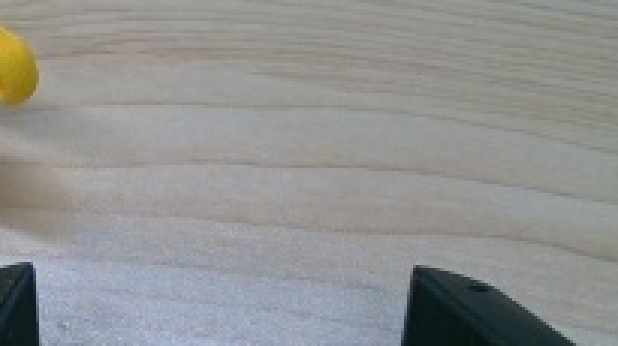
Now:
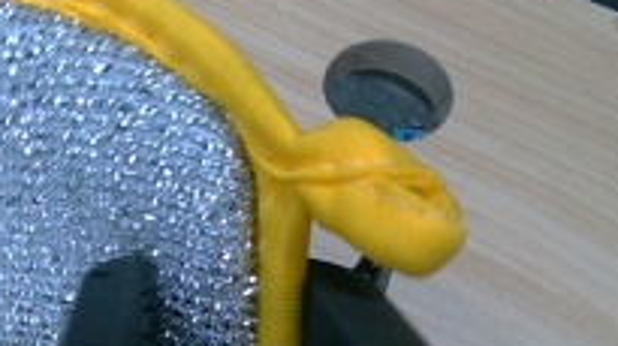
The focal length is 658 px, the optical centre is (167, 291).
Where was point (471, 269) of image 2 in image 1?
out of view
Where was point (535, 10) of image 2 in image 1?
out of view
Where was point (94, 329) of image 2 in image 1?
on the gripper
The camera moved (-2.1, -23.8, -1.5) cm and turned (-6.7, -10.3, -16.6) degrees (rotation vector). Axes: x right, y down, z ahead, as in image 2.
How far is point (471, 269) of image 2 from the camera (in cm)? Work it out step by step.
Match in image 1: out of view, so can't triangulate
Depth by eye ≈ 22.6 cm
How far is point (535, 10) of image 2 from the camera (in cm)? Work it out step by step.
Match in image 1: out of view, so can't triangulate
Depth by eye ≈ 27.0 cm
